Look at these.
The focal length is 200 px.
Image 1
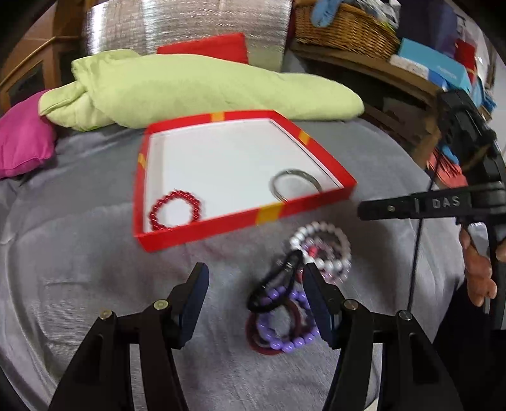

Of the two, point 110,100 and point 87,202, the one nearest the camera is point 87,202.
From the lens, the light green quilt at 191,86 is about 32.8 centimeters away.
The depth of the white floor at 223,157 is 29.2 centimeters.
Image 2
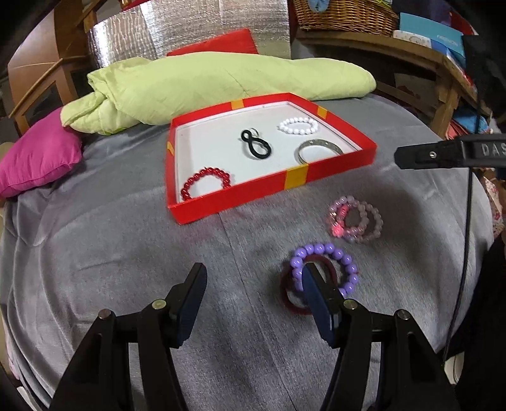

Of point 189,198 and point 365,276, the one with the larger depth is point 189,198.
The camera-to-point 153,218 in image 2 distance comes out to 21.1 centimeters.
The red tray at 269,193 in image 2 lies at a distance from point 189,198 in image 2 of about 9.1 centimeters.
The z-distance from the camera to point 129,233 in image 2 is 19.9 centimeters.
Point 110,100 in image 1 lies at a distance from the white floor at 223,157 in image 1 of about 27.1 centimeters.
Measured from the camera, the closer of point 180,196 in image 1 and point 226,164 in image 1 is point 180,196 in image 1.
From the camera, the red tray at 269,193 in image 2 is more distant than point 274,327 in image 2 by 7.8 centimeters.
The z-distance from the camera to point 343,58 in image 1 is 54.8 centimeters.
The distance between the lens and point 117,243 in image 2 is 19.1 centimeters.
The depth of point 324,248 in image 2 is 15.4 centimeters.
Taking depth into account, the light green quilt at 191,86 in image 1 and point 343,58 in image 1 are 62.2 centimeters apart.
